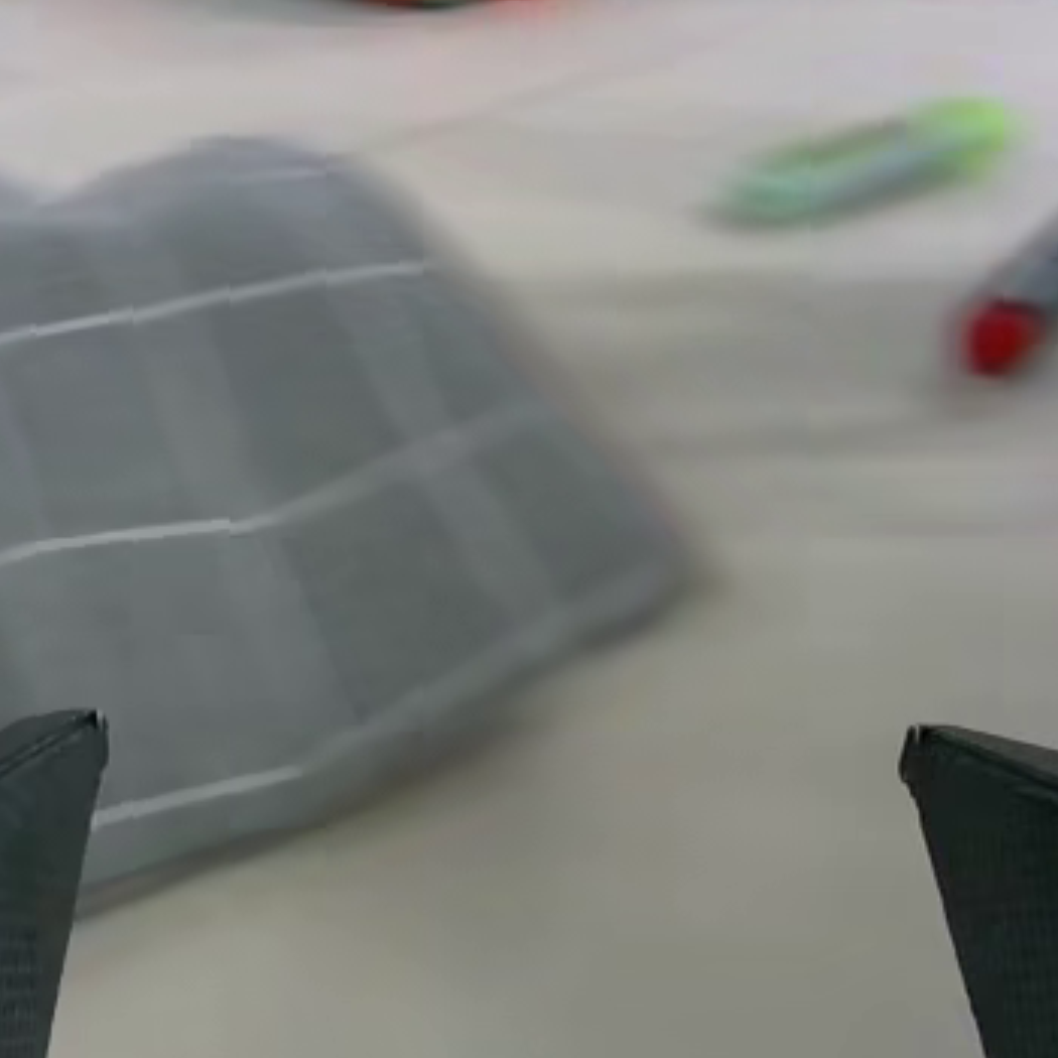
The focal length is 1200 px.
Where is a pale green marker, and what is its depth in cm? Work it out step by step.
Location: (944, 140)
Opposite edges: (855, 128), (875, 200)
Apparent span = √((875 - 855)² + (200 - 128)²) = 75 px
True span ≈ 2.2 cm
Distance = focal length · true span / apparent span = 1200 · 2.2 / 75 = 35.2 cm
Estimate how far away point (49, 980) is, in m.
0.086
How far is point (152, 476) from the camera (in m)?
0.197
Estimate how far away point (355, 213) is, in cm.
25.5
